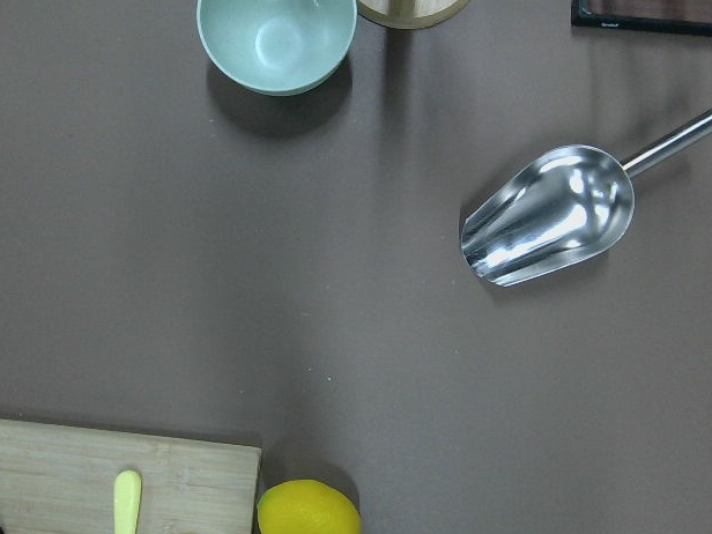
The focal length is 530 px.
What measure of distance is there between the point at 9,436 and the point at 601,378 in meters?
0.527

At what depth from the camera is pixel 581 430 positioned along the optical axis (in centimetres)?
48.2

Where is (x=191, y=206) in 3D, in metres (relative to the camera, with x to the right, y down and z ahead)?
(-0.152, -0.056, 0.493)

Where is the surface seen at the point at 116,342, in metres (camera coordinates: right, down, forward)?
(-0.217, 0.069, 0.485)

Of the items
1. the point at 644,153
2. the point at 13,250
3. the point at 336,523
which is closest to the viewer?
the point at 336,523

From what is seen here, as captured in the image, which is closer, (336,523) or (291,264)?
(336,523)

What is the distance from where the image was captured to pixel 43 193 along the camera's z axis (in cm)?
49.3

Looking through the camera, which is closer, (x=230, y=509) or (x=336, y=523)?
(x=336, y=523)

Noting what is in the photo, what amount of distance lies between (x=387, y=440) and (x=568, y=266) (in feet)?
0.750

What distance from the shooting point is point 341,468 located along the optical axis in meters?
0.480

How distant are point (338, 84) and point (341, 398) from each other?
290mm

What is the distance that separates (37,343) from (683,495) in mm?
598

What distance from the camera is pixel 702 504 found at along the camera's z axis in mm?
478

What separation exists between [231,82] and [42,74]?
0.178m

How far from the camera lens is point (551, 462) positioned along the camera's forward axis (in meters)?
0.480

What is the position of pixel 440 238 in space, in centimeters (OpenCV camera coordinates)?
(7.8, -2.6, 49.2)

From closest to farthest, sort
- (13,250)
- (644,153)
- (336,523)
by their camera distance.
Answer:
1. (336,523)
2. (644,153)
3. (13,250)

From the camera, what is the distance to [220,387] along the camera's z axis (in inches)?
19.03

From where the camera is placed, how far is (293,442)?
0.481 metres

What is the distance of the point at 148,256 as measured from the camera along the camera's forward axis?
0.490m

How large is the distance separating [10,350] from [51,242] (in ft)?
0.342

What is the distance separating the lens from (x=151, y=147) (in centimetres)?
49.6

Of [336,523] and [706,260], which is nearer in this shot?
[336,523]
